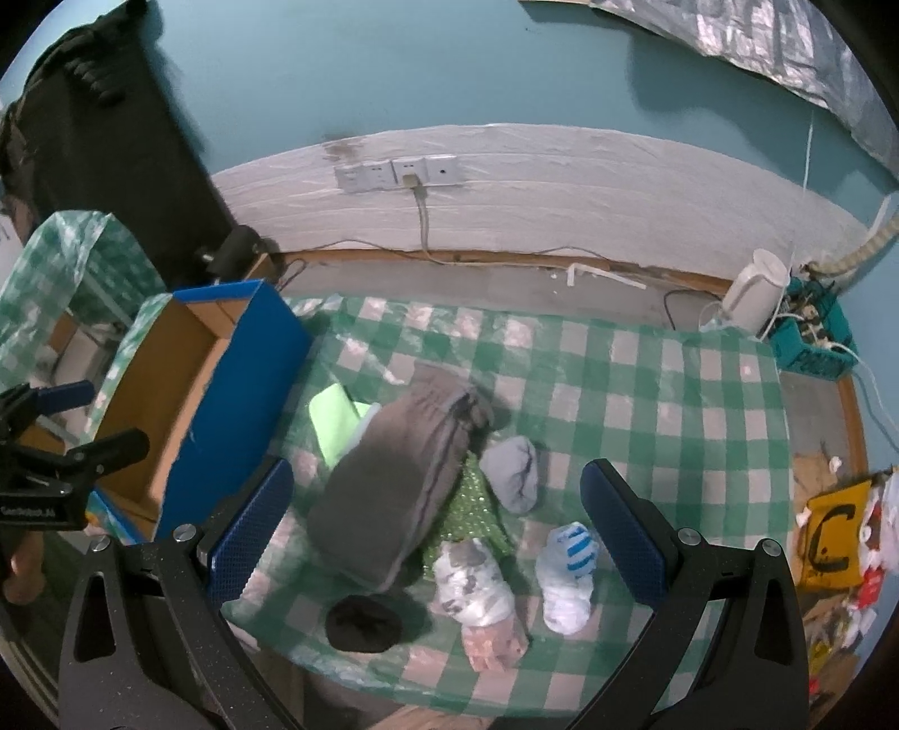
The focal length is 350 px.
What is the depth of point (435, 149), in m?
0.697
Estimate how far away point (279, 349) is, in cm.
36.5
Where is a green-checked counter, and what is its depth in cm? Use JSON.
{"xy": [646, 393], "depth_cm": 31.1}
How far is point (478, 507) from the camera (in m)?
0.279
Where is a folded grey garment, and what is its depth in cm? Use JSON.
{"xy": [393, 483], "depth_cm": 27.4}
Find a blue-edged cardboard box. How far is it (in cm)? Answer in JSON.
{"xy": [185, 393], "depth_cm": 43.1}
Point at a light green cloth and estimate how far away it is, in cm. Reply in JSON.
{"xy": [334, 421], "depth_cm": 34.2}
